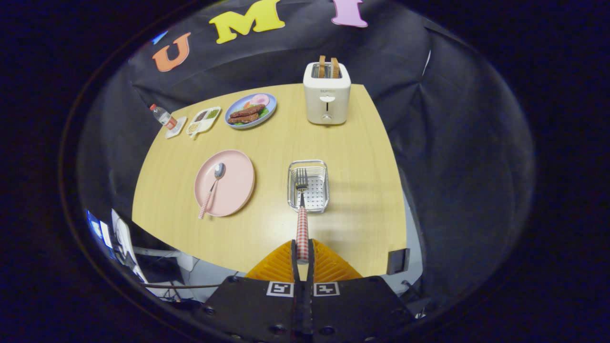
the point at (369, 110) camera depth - 506 millimetres
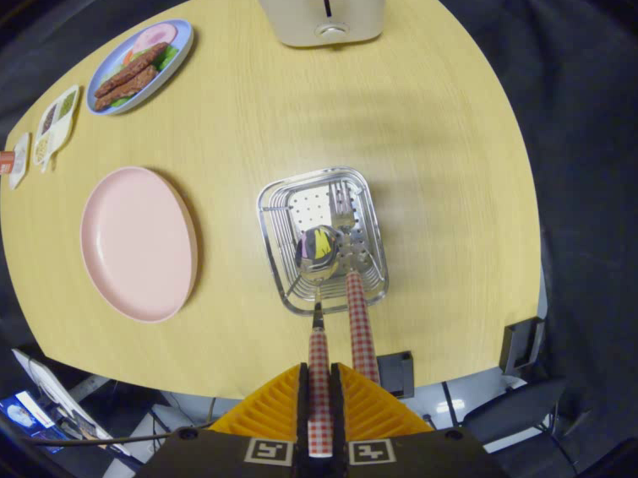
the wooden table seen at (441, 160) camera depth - 257 millimetres
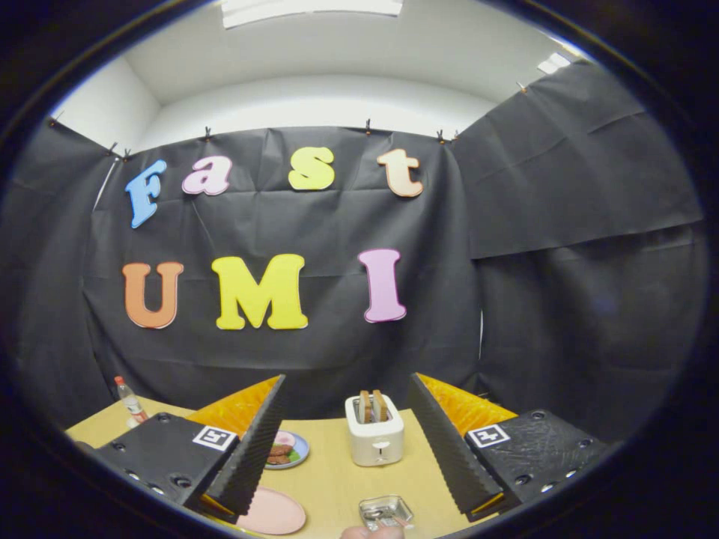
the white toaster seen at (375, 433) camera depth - 395 millimetres
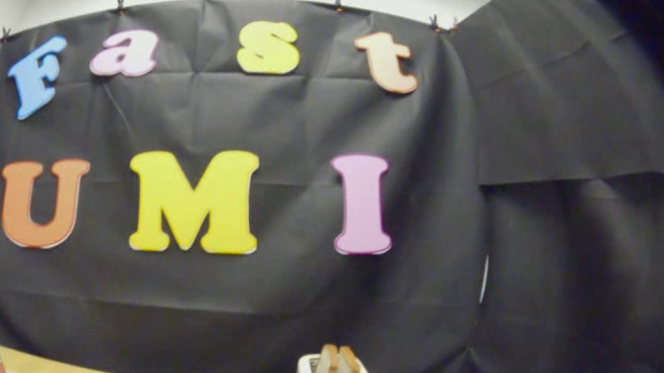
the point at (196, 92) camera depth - 910 millimetres
